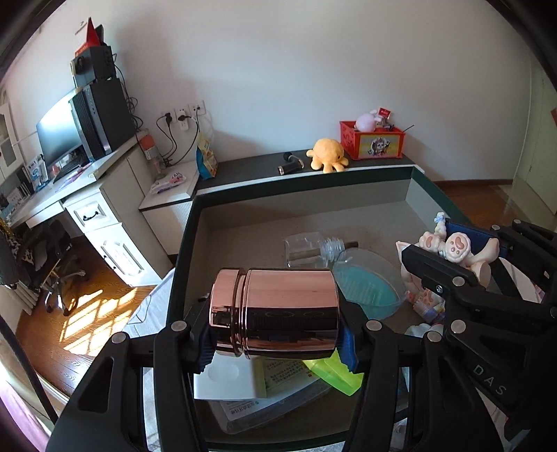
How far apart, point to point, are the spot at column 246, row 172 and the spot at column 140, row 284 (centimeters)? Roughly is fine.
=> 88
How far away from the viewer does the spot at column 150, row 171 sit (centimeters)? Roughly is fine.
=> 100
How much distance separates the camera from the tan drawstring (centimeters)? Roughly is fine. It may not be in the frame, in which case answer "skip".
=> skip
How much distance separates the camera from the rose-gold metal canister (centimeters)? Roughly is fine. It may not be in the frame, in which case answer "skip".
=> 8
